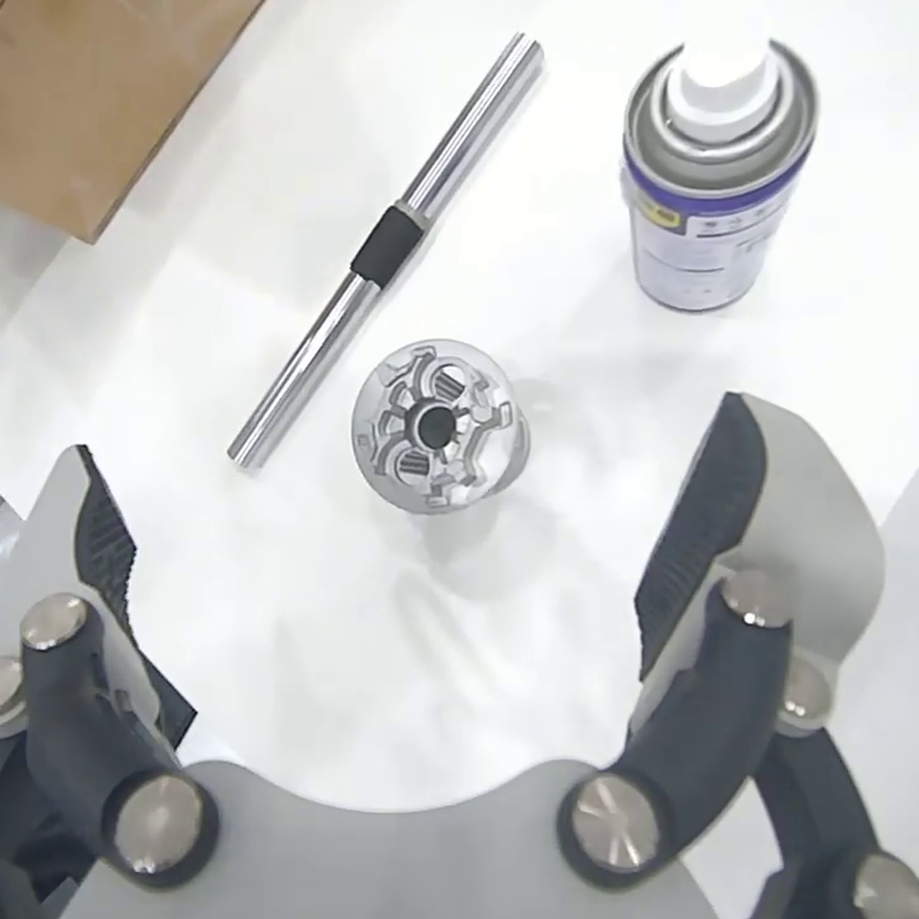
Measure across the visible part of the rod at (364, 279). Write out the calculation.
Real size ~ 23.0 cm
Edge pixels: (235, 463), (533, 41)
Size in pixels = sqrt((533 - 235)**2 + (463 - 41)**2) = 517 px
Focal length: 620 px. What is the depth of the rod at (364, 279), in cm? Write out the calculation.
Depth = focal length * real size / size in pixels = 620 * 23.0 / 517 = 27.6 cm
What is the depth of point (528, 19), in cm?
28.1
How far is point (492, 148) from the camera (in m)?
0.277
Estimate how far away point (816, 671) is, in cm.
7.9
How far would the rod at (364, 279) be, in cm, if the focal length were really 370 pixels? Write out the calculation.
Depth = focal length * real size / size in pixels = 370 * 23.0 / 517 = 16.5 cm
